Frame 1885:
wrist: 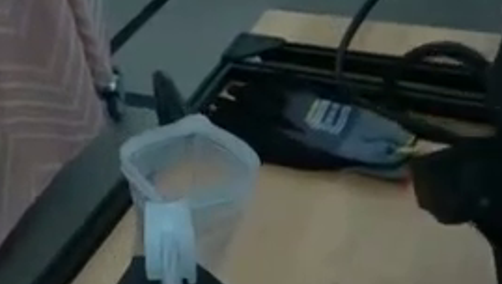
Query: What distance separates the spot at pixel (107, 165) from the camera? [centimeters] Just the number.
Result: 173.0
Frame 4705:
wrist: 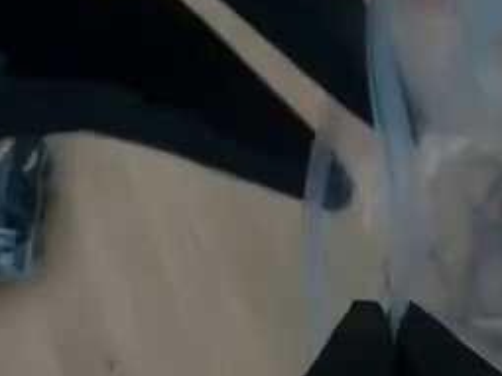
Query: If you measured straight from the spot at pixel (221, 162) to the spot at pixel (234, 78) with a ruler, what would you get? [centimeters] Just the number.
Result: 2.2
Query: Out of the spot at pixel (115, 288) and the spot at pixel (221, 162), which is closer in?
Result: spot at pixel (221, 162)
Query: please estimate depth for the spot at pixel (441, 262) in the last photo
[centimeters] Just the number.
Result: 31.9
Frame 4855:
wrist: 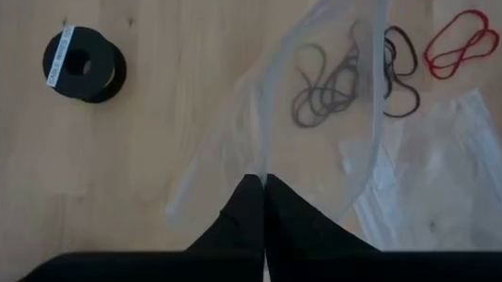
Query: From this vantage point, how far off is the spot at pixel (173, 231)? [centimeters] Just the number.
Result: 30.5
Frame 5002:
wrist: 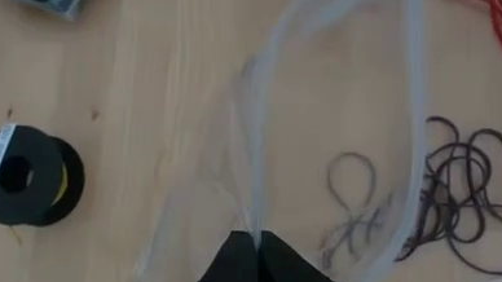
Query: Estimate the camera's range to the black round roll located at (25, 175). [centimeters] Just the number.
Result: 27.5
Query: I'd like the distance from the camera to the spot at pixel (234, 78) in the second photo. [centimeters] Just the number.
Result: 14.6
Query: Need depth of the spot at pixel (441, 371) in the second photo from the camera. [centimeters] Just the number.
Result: 7.5
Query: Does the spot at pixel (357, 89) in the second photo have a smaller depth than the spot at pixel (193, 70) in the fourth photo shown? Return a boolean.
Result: True
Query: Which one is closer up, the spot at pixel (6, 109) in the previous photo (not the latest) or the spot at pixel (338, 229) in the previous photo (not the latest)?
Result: spot at pixel (338, 229) in the previous photo (not the latest)
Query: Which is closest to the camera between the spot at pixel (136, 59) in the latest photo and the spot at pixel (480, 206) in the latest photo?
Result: spot at pixel (480, 206) in the latest photo
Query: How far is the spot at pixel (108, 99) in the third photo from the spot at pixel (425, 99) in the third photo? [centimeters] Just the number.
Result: 32.1
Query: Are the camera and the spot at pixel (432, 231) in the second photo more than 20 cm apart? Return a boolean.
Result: True
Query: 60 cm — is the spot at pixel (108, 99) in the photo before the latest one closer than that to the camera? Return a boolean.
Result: True
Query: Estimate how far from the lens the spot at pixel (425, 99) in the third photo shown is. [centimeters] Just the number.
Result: 31.2
